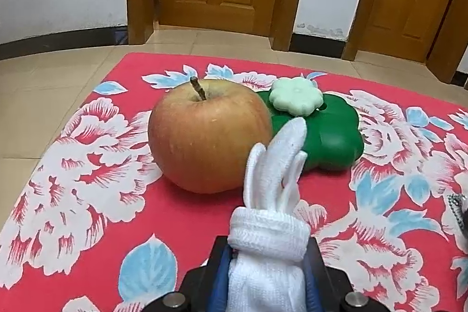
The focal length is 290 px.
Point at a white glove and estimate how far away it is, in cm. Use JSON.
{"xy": [266, 308], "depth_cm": 9.8}
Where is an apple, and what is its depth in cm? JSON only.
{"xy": [206, 125], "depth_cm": 13.7}
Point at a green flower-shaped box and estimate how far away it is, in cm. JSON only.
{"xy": [334, 144], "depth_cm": 19.4}
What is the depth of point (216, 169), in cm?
14.6
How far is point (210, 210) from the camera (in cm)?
16.8
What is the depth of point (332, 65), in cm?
166.1
